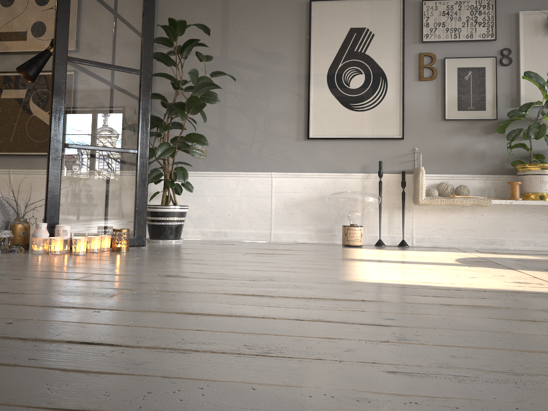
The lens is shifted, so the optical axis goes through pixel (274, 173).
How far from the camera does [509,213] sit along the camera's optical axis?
382cm

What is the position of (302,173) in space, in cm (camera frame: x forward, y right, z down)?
(406, 24, 0)

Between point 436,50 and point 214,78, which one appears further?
point 214,78

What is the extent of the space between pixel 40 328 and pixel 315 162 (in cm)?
311

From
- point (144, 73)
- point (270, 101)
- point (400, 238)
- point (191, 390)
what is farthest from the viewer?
point (270, 101)

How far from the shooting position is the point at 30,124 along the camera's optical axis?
4469mm

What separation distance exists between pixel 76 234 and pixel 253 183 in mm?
1599

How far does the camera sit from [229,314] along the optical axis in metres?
1.33

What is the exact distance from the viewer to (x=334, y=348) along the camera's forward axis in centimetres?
104

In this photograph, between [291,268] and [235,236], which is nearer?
[291,268]

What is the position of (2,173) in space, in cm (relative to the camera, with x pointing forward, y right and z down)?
(449, -257, 0)

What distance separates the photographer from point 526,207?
381 cm

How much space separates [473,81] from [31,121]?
399cm

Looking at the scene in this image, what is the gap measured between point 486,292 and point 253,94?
285 centimetres

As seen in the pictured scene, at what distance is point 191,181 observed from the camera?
4.23m

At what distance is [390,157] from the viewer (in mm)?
3996

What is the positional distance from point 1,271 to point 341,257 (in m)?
1.81

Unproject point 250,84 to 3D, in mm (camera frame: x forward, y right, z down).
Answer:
(4215, -212, -786)

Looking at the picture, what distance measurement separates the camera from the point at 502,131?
3.83 meters

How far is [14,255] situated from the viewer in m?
2.68

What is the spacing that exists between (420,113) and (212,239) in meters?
2.08

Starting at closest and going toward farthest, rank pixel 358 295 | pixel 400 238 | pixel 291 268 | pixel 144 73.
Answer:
1. pixel 358 295
2. pixel 291 268
3. pixel 144 73
4. pixel 400 238

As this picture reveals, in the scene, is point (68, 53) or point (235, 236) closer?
point (68, 53)
